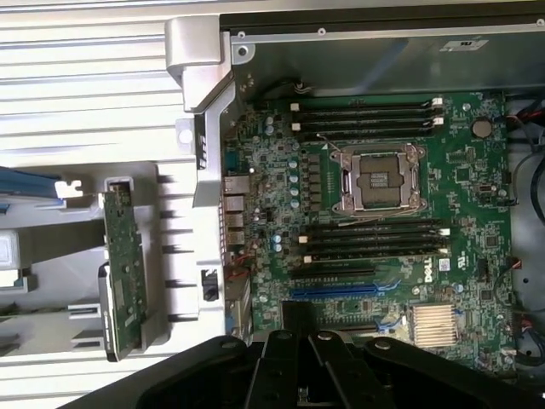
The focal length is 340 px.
Which has the larger depth value, pixel (38, 289) or pixel (235, 363)? Answer: pixel (38, 289)
Give me the difference in range between pixel (517, 310) and pixel (312, 341), the first being farther. Give it in cm. Just the number. Answer: 24.7
If I'm looking through this camera, how far away is pixel (347, 282), in cm? Just the number. Answer: 36.1
